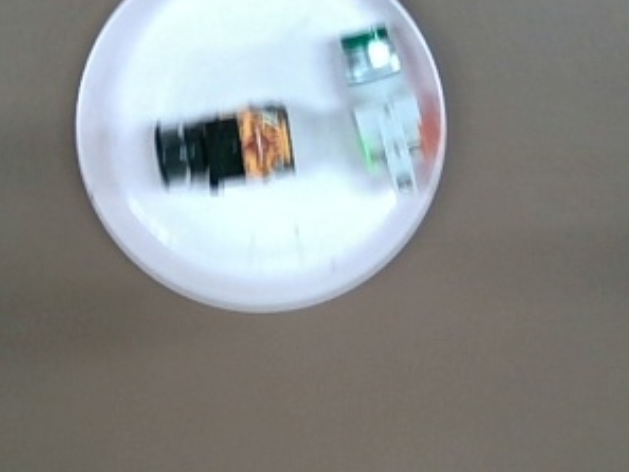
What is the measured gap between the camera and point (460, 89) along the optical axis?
1.397ft

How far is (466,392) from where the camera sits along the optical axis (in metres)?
0.47

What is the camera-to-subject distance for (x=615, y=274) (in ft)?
1.51

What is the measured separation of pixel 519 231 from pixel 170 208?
187mm

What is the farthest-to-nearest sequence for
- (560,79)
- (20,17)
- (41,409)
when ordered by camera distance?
(41,409)
(560,79)
(20,17)

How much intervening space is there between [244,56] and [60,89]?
9.6 centimetres

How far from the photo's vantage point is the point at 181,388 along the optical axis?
1.506ft

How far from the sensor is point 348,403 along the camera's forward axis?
46.8 cm

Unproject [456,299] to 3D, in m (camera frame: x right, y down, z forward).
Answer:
(0.076, 0.034, 0.456)

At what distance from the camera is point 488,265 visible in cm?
45.3

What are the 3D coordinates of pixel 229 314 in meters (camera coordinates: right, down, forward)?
(-0.047, 0.042, 0.450)

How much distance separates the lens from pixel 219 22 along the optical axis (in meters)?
0.41

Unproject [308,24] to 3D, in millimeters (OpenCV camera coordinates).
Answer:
(-3, -107, 409)

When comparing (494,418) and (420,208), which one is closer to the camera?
(420,208)

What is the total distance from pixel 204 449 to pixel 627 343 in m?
0.24

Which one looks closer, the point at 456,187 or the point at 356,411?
the point at 456,187

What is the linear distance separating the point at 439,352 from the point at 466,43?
0.553 ft

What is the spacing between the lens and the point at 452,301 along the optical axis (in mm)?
456

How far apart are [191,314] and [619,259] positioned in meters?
0.23

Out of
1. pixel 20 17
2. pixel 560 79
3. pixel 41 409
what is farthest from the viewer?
pixel 41 409

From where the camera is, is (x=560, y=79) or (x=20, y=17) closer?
(x=20, y=17)

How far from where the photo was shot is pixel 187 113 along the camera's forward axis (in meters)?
0.42

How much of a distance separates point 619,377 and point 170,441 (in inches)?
10.02
